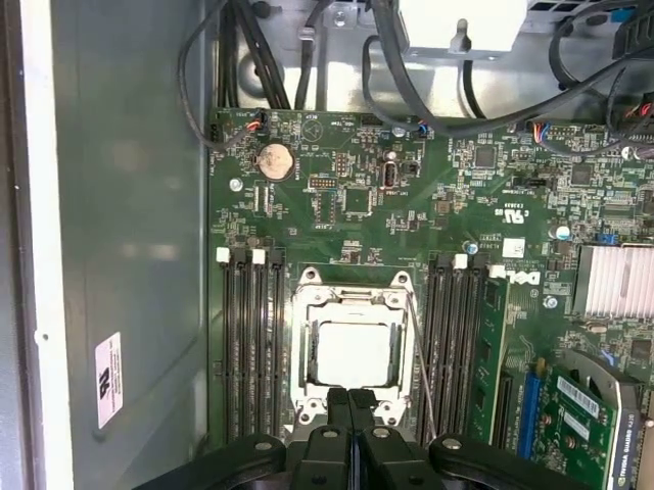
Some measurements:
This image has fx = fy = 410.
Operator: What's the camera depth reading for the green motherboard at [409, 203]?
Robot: 24.4 cm
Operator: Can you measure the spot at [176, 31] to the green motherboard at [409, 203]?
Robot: 15.3 cm
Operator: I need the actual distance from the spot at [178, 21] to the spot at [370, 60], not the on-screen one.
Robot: 11.2 cm
